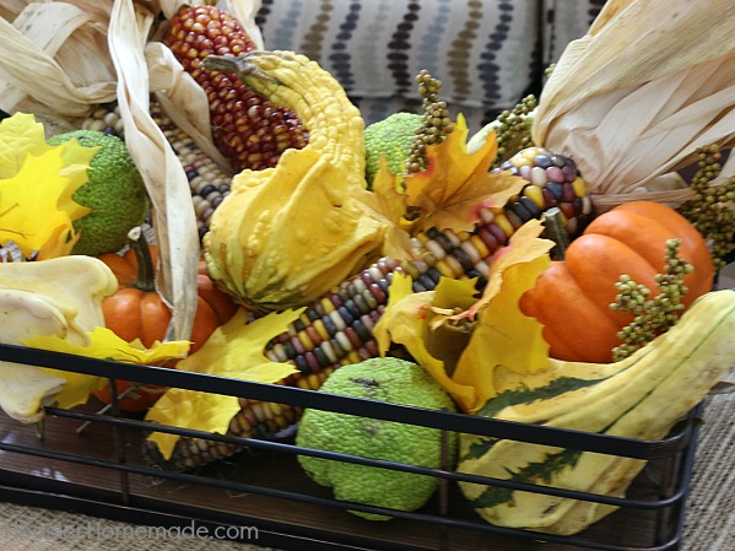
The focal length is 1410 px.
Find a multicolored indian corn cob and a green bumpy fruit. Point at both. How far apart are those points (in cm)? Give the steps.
Multicolored indian corn cob: at (368, 301), depth: about 63.1 cm
Green bumpy fruit: at (377, 437), depth: about 58.2 cm
Gap across the image: about 5.5 cm
Depth gap = 63.1 - 58.2 = 4.9 cm
Straight-line distance = sqrt(gap across the image^2 + depth gap^2) = sqrt(5.5^2 + 4.9^2) = 7.4 cm
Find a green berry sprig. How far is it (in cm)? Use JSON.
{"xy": [713, 204], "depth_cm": 63.0}
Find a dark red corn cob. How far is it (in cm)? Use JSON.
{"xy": [227, 92], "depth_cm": 73.1}
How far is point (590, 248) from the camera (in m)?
0.597
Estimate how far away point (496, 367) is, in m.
0.586
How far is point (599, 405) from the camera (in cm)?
56.0
